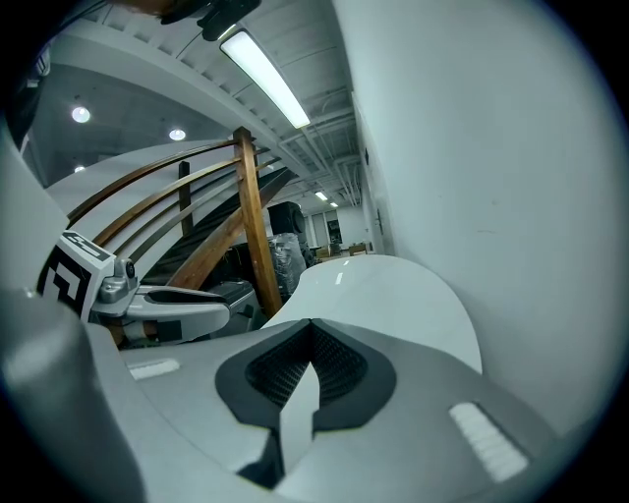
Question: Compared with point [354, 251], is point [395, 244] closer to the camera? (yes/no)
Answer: yes

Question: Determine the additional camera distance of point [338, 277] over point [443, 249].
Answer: 0.31 m

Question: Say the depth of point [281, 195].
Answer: 3.27 m

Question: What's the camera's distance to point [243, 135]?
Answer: 1.24 m

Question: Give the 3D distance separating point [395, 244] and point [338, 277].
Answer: 0.61 m

